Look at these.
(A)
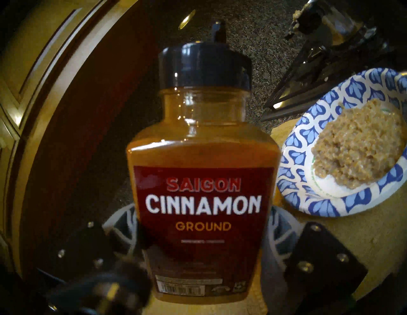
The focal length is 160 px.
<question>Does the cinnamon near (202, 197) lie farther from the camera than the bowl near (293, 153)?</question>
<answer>no</answer>
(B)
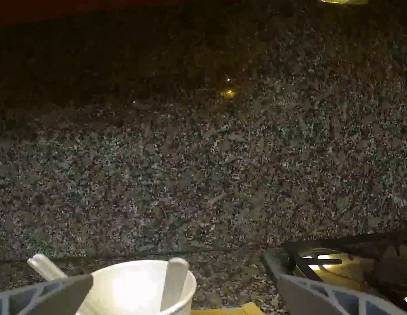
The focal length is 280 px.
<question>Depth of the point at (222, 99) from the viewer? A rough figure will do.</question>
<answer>512 millimeters</answer>
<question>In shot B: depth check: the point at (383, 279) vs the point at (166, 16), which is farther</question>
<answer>the point at (166, 16)</answer>
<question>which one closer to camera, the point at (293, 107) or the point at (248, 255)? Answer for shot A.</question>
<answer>the point at (248, 255)</answer>
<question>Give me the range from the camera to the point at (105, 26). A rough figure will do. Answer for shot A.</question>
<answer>275 millimeters</answer>
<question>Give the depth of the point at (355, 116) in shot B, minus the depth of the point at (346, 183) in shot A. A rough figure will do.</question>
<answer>403 millimeters</answer>
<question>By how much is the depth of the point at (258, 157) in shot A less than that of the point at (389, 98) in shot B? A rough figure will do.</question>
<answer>471 millimeters</answer>
